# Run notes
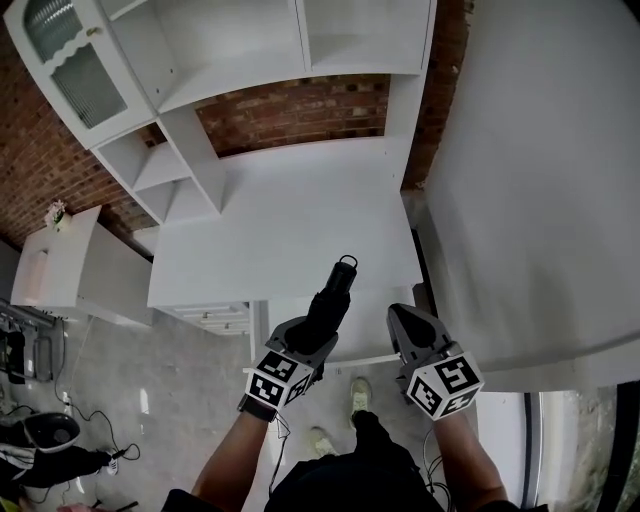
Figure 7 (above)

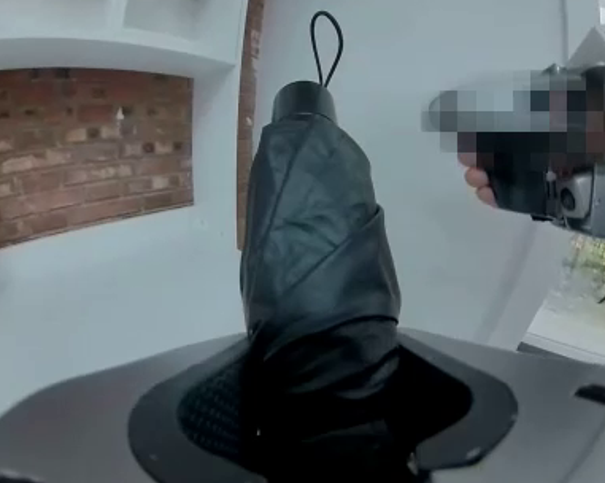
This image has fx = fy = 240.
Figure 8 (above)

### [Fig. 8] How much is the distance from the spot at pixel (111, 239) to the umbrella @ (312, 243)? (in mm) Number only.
749

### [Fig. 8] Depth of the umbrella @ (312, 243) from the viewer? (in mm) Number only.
90

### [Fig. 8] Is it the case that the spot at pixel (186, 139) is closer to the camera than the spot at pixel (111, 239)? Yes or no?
No

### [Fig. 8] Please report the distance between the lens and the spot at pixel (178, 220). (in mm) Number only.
740

